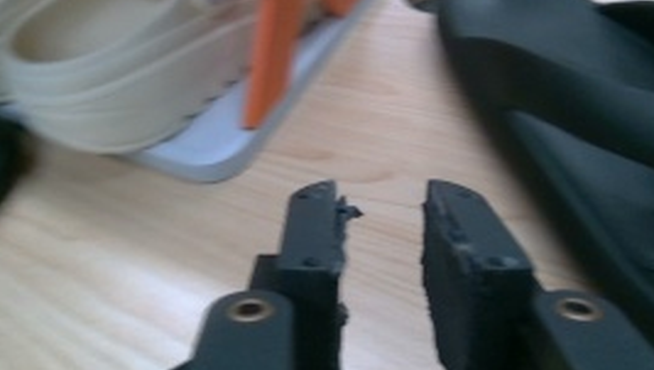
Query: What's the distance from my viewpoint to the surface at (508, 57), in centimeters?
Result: From where the picture was taken, the surface at (508, 57) is about 24.1 cm away.
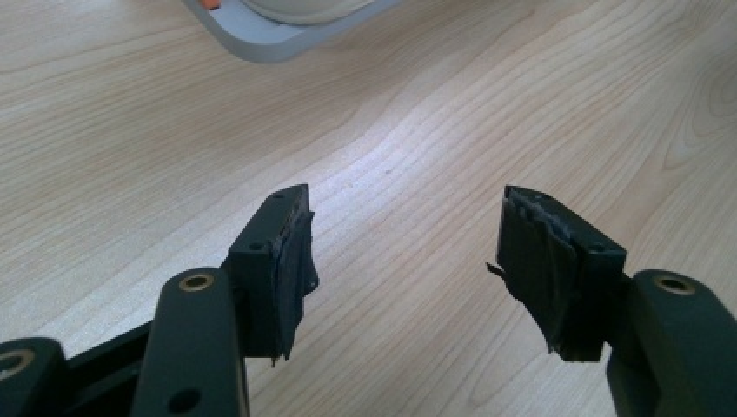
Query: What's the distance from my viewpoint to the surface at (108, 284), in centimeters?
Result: From where the picture was taken, the surface at (108, 284) is about 13.2 cm away.
